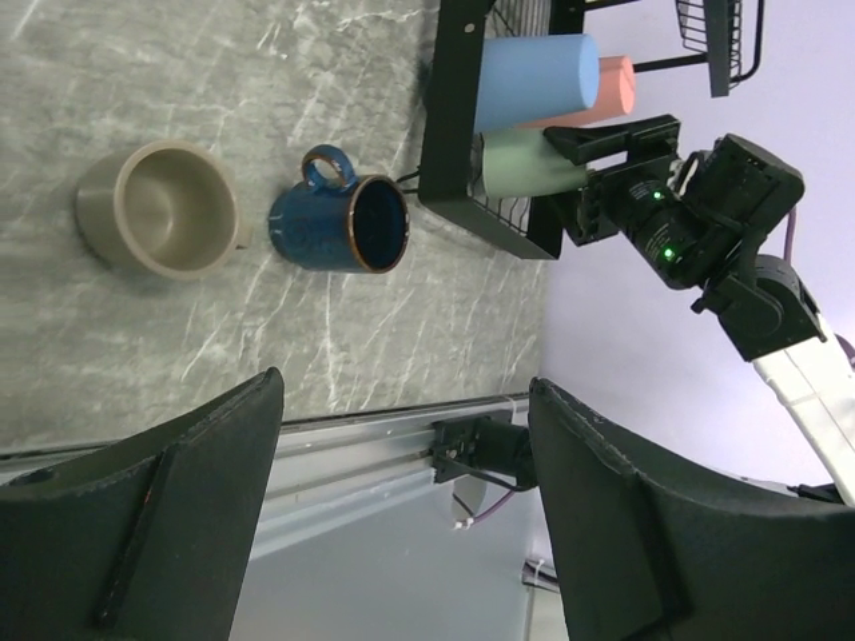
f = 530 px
Question: What's the forward offset of the dark navy mug from the fingertips along the tool axis?
1: 16.6 cm 2: 9.2 cm
Answer: 1

Question: Given the gripper's current pointing direction, how far ahead of the fingertips is the blue cup seen at <544, 76>?
1: 36.0 cm 2: 109.3 cm 3: 62.8 cm
Answer: 1

Question: Can you confirm the jaws are lined up with the dark navy mug to within 5 cm?
1: Yes 2: No
Answer: 2

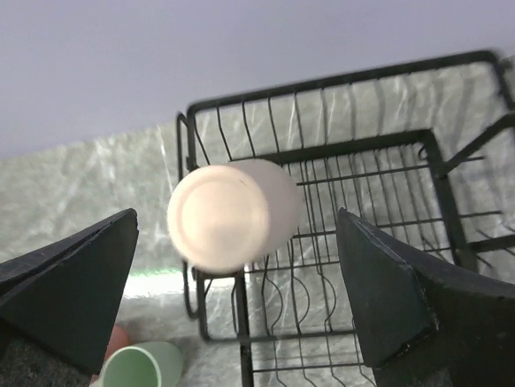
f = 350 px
Question: What's the forward offset of the dish rack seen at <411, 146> from the fingertips along the tool axis?
1: 28.1 cm 2: 61.7 cm
Answer: 1

Question: Given the gripper's current pointing direction, how far ahead of the fingertips is the pale green cup? Give it in cm.
Answer: 1.5 cm

